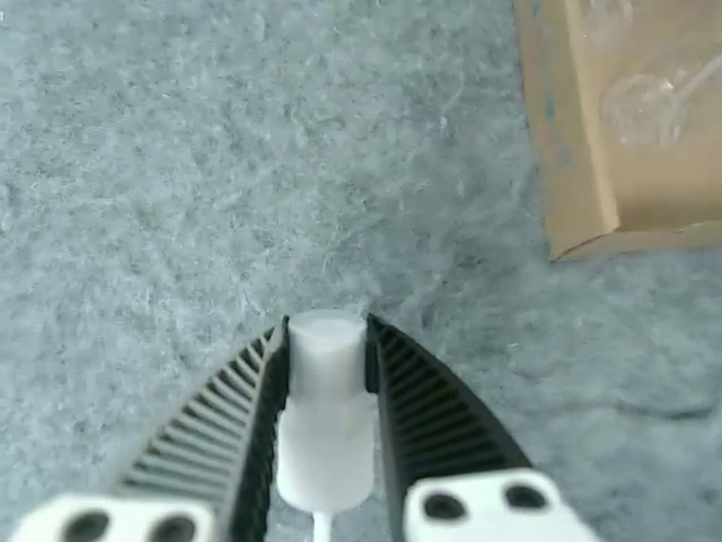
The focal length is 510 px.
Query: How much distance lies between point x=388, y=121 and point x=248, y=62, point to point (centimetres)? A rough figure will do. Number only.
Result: 7
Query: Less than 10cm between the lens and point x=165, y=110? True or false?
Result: False.
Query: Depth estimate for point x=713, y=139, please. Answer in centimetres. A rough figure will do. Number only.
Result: 22
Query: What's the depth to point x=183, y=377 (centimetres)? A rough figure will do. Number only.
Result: 21
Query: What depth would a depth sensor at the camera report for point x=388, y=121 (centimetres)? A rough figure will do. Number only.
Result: 22
